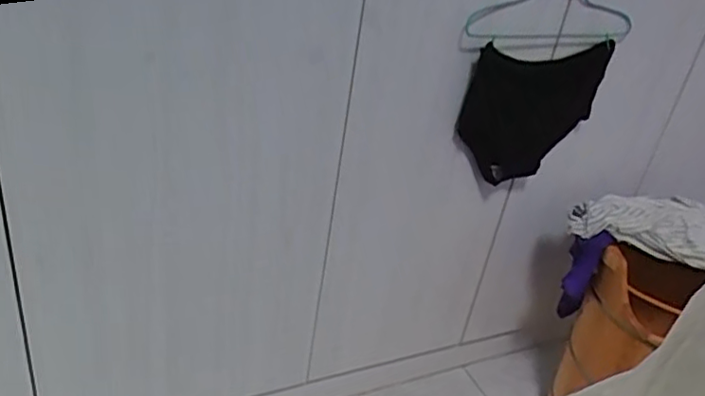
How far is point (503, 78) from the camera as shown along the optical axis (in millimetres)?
994

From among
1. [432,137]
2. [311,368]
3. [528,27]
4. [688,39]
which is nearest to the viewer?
[528,27]

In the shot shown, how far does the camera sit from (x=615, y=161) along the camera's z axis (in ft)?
4.152

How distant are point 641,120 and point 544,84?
31.9cm

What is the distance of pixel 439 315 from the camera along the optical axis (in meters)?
1.404

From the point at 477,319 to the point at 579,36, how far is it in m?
0.707

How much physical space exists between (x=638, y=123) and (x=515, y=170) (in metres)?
0.306

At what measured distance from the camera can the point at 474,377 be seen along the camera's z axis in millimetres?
1538

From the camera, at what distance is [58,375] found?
1.195 metres

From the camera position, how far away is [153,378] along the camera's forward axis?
1.225 metres

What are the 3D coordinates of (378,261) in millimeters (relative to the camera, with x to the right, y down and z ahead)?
(51, 124, 1210)

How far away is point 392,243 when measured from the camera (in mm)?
1191

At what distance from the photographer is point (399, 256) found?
1.227 metres

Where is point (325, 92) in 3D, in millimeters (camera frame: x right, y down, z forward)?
(-36, -140, 825)

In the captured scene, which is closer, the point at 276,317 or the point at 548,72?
the point at 548,72

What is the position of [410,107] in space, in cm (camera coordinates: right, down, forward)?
(9.0, -13.9, 95.8)

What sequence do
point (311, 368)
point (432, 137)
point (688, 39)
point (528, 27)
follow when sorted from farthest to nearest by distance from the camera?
1. point (311, 368)
2. point (688, 39)
3. point (432, 137)
4. point (528, 27)

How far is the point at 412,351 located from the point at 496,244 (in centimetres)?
37.3

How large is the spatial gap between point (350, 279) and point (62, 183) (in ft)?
1.769

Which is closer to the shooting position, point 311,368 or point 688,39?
point 688,39

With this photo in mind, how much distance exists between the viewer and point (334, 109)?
0.899 meters

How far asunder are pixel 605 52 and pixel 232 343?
87.0cm

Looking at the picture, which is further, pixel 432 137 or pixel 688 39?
pixel 688 39
